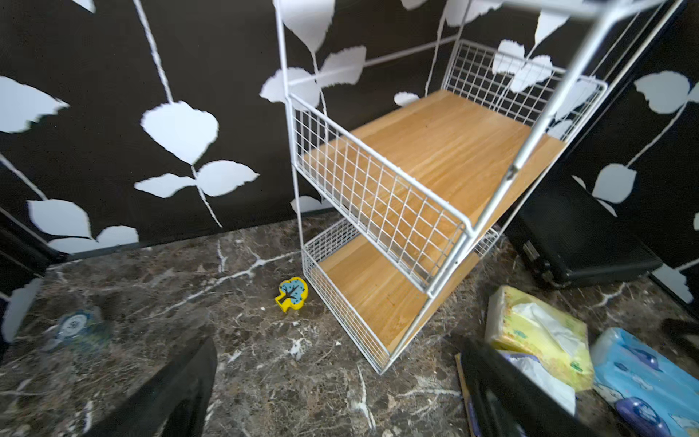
**Question:** Given pixel (218, 313) and pixel (149, 51), return the one farther from the camera.
Options: pixel (218, 313) | pixel (149, 51)
**Answer:** pixel (218, 313)

**Question:** How far is pixel (380, 266) from me, looking through this camera?
Options: 46.2cm | 84.8cm
**Answer:** 46.2cm

**Question:** Does the gap between the lens and pixel (147, 213) exceed 100cm?
Options: No | Yes
**Answer:** No

**Question:** what is distance of pixel (137, 87) to the camera
Options: 32.4cm | 60.7cm
**Answer:** 32.4cm

**Question:** In this picture, how far from the camera is pixel (71, 362)?
Options: 34.6cm | 70.3cm
**Answer:** 34.6cm

**Question:** For this image, determine the depth of pixel (517, 354).
Options: 21.8cm | 14.3cm | 33.3cm | 9.4cm
**Answer:** 33.3cm

**Question:** What's the as-the-crow-flies distance from pixel (147, 213) to pixel (380, 266)?
Options: 22.0cm | 44.7cm
**Answer:** 44.7cm

